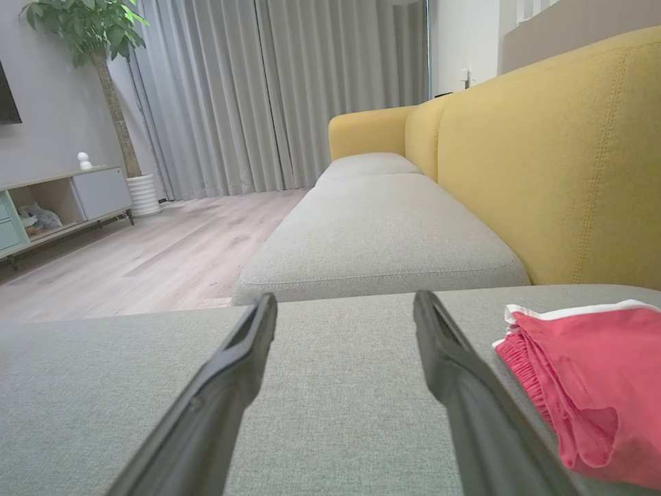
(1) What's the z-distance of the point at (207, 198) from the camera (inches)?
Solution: 147.2in.
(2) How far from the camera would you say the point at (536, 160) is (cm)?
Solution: 60.7cm.
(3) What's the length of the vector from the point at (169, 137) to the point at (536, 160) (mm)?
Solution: 3809mm.
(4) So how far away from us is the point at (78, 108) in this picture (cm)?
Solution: 284.5cm.
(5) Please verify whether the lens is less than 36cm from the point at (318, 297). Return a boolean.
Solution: False
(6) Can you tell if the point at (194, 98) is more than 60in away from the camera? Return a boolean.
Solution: True
